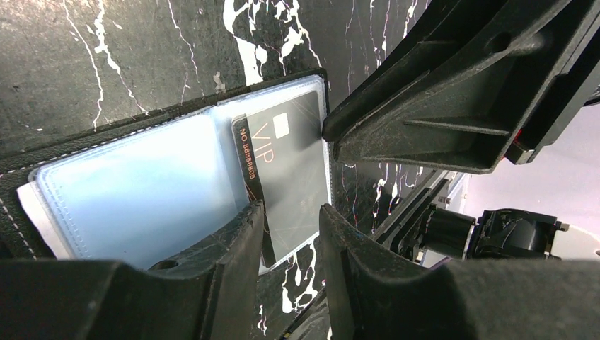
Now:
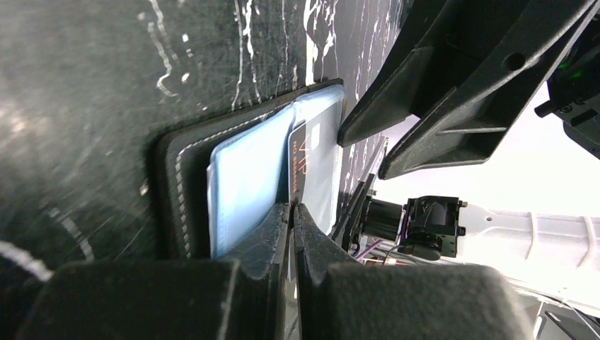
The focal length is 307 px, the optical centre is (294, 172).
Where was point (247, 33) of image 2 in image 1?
[103, 51]
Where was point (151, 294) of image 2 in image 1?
on the gripper
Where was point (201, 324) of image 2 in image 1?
on the gripper
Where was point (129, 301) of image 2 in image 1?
on the gripper
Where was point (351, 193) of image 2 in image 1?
[396, 201]
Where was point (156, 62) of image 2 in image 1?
out of view
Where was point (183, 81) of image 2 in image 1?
out of view
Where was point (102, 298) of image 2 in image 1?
on the gripper
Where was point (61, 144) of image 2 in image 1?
out of view
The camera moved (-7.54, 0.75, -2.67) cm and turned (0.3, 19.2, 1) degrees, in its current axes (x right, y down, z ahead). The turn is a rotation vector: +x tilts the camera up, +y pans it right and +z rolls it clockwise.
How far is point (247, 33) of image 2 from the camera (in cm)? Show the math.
Same point in image 1: (103, 51)
Lens distortion: small
Without the rotation = (103, 51) rotated by (-0.3, -19.2, -1) degrees = (-89, 16)
Parallax in x = -89 - 247 = -336 px
Pixels from centre = -89 - 294 = -383 px
Depth = (focal length * move right - pixels from centre * move ahead) / parallax = (307 * (-7.54) - (-383) * (-2.67)) / (-336) = (-2314.78 - 1022.61) / (-336) = -3337.39 / (-336) = 9.9 cm
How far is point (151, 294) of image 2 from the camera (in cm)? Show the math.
Same point in image 1: it moves with the camera, so can't triangulate
Depth ≈ 3.2 cm
